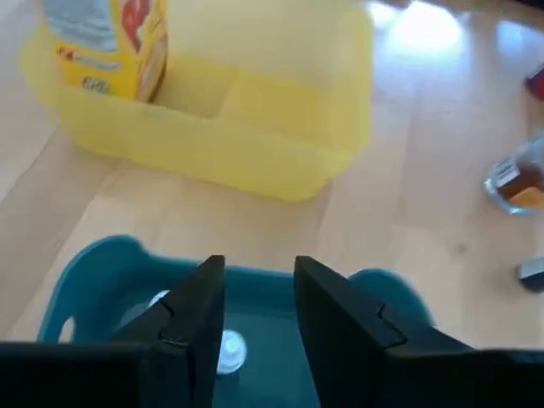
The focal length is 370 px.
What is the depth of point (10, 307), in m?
0.193
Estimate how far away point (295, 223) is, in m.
0.233
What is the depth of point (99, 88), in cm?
21.1
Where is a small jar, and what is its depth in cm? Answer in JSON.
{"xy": [529, 180], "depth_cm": 23.2}
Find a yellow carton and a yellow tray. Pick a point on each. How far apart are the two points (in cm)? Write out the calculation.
Yellow carton: at (109, 32), depth ≈ 17.7 cm
Yellow tray: at (285, 142), depth ≈ 17.8 cm
Offset across the image ≈ 10.0 cm
Depth offset = 17.8 - 17.7 = 0.1 cm
Total distance = √(offset across the image² + depth offset²) = √(10.0² + 0.1²) = 10.0 cm
